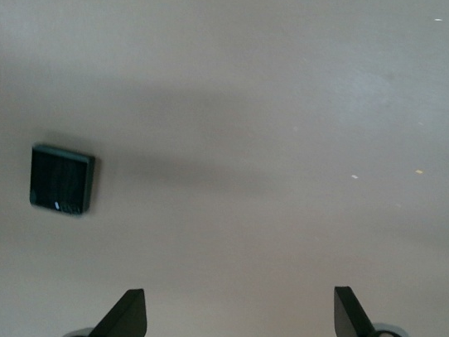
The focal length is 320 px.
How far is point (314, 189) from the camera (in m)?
0.415
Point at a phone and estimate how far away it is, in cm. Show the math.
Pixel: (63, 180)
Edge pixels: (30, 176), (91, 184)
Apparent size = sqrt((91 - 30)^2 + (184 - 176)^2) = 62 px
Actual size: about 7.5 cm
Depth = focal length * actual size / apparent size = 320 * 7.5 / 62 = 38.7 cm
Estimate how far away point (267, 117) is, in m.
0.391
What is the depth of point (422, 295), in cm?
45.4
